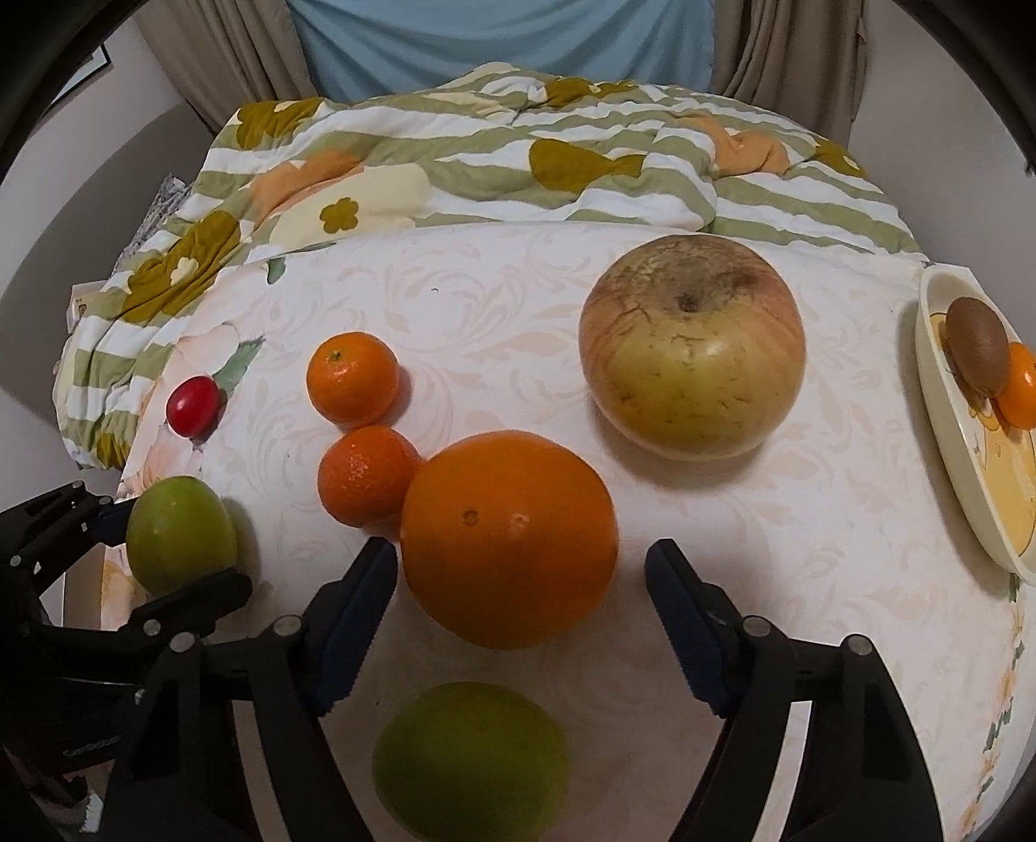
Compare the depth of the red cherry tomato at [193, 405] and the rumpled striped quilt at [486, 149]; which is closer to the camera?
the red cherry tomato
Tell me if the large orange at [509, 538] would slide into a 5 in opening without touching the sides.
yes
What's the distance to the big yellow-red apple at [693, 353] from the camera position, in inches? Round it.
roughly 3 in
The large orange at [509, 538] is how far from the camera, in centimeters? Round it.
roughly 8 cm
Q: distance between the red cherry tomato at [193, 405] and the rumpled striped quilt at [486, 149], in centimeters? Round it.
roughly 58 cm
